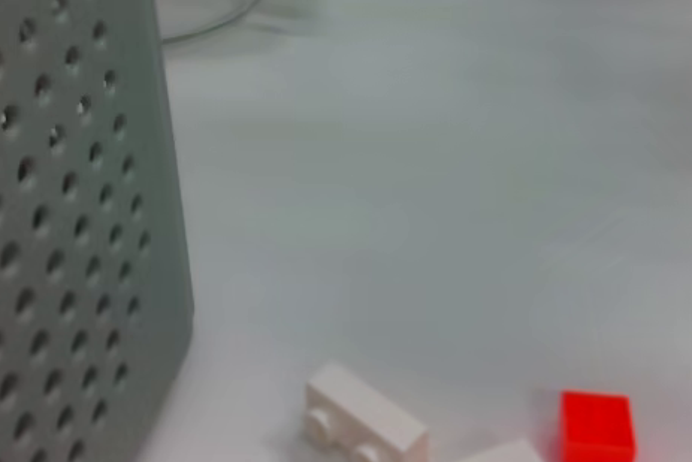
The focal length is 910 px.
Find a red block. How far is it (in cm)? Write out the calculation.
Pixel: (600, 444)
Opposite edges: (563, 431), (634, 433)
Apparent size = sqrt((634 - 563)^2 + (433 - 431)^2) = 71 px
True size ≈ 1.6 cm
Distance from the camera = focal length * true size / apparent size = 910 * 1.6 / 71 = 20.5 cm
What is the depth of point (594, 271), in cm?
26.9
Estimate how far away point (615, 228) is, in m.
0.285
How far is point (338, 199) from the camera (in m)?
0.301
